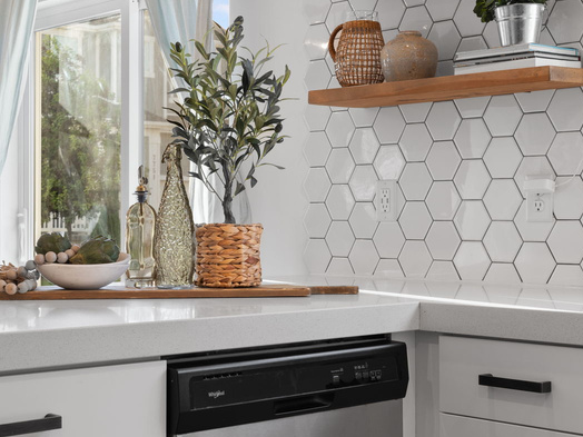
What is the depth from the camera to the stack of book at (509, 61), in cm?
218.5
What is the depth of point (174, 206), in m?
2.016
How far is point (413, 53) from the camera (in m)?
2.422
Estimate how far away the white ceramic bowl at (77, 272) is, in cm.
193.7
